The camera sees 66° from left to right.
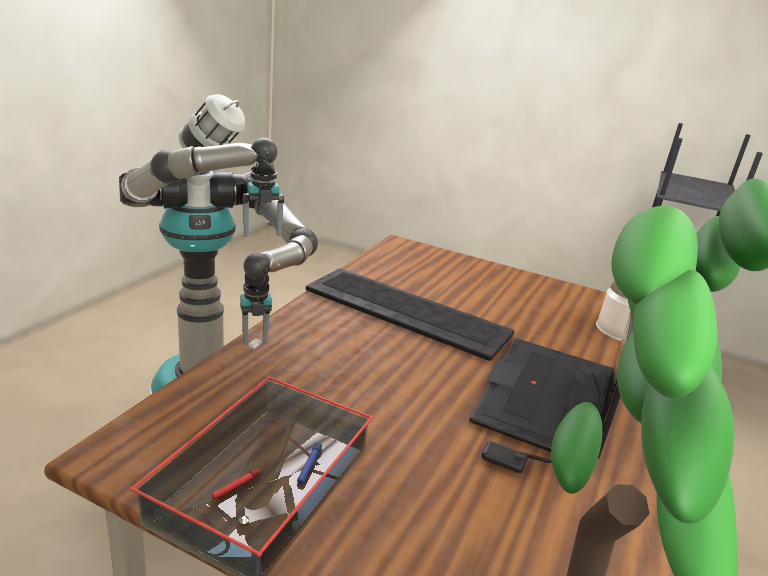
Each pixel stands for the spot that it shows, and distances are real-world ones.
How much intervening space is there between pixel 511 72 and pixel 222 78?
182.4 cm

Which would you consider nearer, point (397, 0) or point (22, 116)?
point (22, 116)

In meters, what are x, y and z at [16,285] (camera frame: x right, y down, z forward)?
(-1.794, -0.012, 2.904)

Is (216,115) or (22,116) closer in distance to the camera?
(216,115)

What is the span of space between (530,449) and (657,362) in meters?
1.228

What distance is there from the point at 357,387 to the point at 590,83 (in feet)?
8.571

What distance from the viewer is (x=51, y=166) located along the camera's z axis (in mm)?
2899

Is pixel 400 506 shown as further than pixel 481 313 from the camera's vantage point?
No

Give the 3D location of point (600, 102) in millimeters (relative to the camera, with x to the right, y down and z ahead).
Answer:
(1247, -1069, 3427)

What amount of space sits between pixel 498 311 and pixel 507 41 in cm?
208.6

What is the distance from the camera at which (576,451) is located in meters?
0.614

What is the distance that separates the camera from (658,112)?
3321mm

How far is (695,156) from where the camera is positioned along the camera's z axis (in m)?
3.320

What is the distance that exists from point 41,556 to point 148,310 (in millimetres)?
1645

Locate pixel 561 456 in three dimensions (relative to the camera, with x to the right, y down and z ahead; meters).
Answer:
(0.182, 0.173, 0.612)

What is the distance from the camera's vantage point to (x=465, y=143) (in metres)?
3.847

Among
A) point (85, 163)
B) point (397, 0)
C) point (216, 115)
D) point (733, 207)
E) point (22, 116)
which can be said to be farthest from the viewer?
point (397, 0)

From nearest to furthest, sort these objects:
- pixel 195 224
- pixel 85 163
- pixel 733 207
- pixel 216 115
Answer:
pixel 733 207 < pixel 216 115 < pixel 195 224 < pixel 85 163

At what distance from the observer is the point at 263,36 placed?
13.405 ft

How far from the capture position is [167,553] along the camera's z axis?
6.413 feet

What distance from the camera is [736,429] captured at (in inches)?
115.59

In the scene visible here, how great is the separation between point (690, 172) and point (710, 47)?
0.654m

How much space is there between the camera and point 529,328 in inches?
81.34
